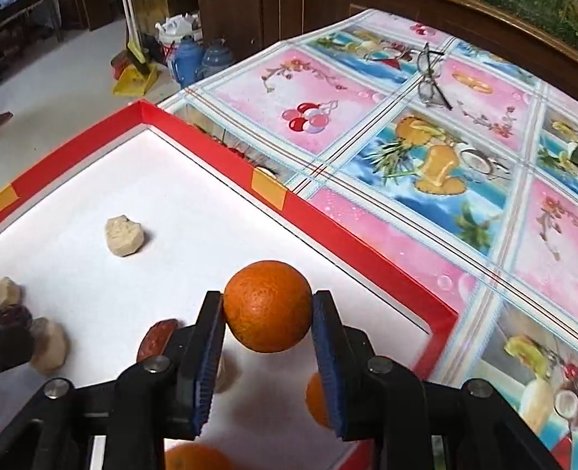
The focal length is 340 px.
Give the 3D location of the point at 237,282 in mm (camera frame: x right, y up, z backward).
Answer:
(-17, -16, -111)

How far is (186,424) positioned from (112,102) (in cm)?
193.6

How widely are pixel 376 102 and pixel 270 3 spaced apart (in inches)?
43.08

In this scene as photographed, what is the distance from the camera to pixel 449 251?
0.191m

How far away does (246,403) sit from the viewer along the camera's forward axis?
0.134 m

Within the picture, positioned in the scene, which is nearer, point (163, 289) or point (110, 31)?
point (163, 289)

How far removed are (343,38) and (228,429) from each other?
1.346 feet

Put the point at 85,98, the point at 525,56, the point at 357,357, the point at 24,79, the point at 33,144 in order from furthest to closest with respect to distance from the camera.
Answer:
the point at 24,79 → the point at 85,98 → the point at 33,144 → the point at 525,56 → the point at 357,357

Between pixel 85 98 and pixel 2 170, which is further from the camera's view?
pixel 85 98

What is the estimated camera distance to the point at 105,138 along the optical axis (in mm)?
211

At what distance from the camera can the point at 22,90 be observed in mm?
1761

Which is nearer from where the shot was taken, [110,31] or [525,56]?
[525,56]

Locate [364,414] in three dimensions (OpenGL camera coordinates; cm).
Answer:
(1.8, -4.1, -6.8)

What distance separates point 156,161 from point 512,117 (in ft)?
1.151

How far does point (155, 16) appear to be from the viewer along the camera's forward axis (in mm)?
1545

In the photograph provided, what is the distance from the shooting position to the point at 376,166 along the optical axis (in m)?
0.234

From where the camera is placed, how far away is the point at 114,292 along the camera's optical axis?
158 mm

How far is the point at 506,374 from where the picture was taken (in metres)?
0.145

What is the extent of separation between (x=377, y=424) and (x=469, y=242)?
165 millimetres

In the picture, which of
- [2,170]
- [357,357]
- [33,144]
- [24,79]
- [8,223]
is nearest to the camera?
[357,357]

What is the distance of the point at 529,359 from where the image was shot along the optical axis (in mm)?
148

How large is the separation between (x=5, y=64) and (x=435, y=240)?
3817mm

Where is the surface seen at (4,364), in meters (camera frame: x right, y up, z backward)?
(-0.109, -0.053, -0.089)
